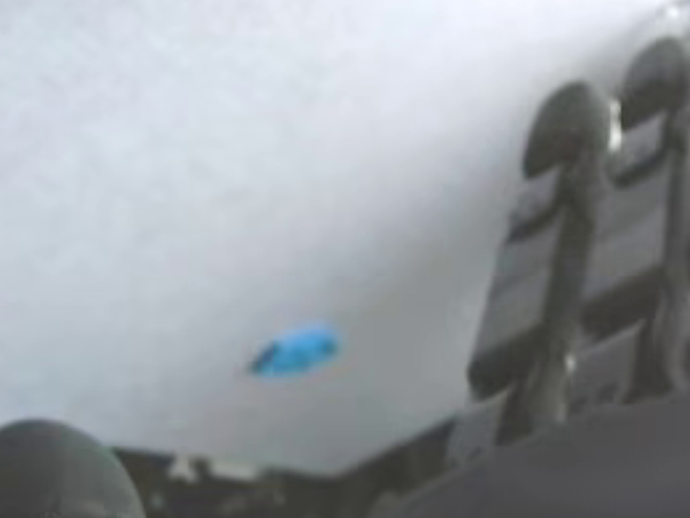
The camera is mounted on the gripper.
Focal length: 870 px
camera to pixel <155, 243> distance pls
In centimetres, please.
Close to 40.6 cm.
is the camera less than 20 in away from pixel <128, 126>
yes
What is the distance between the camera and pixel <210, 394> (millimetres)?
About 596 mm from the camera.
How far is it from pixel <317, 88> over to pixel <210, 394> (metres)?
0.296 m
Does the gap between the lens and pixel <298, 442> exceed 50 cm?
yes
